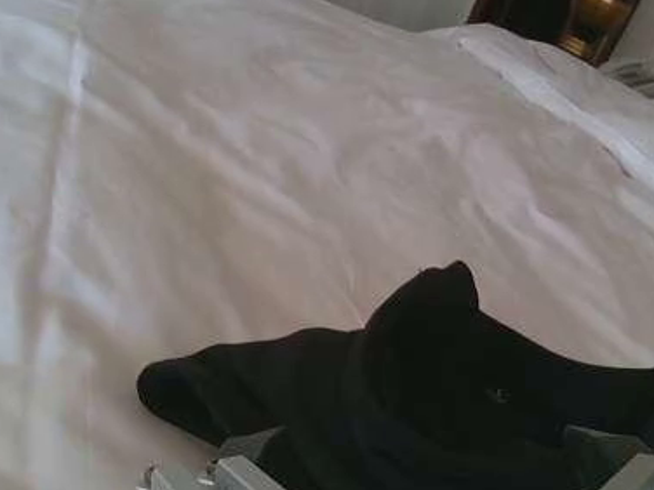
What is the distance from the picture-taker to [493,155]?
773 millimetres

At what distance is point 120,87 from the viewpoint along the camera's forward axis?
0.573 m

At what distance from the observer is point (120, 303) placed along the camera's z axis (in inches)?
13.25

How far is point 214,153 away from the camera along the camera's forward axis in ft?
1.785

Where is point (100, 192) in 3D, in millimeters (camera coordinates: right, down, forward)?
(-131, -30, 413)

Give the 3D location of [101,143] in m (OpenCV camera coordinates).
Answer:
(-0.148, -0.067, 0.473)

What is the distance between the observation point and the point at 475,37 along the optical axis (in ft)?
5.207

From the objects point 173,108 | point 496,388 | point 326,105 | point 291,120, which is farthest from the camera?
point 326,105

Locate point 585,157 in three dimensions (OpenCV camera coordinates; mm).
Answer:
(377, -128, 979)

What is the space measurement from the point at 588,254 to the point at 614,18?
78.54 inches

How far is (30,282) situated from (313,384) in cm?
14.6

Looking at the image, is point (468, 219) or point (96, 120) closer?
point (96, 120)

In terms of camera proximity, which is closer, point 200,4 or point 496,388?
point 496,388

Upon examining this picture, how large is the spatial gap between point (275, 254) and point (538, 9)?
3445 millimetres

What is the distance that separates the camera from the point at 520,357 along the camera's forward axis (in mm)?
314

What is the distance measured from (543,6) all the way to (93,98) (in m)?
3.379

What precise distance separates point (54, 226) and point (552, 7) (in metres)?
3.551

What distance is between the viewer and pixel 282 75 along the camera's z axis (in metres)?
0.800

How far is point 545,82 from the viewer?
1.325 metres

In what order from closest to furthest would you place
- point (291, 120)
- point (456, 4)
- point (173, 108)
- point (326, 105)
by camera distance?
1. point (173, 108)
2. point (291, 120)
3. point (326, 105)
4. point (456, 4)

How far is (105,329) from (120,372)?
0.094 feet

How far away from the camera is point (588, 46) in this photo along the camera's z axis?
2.402 meters
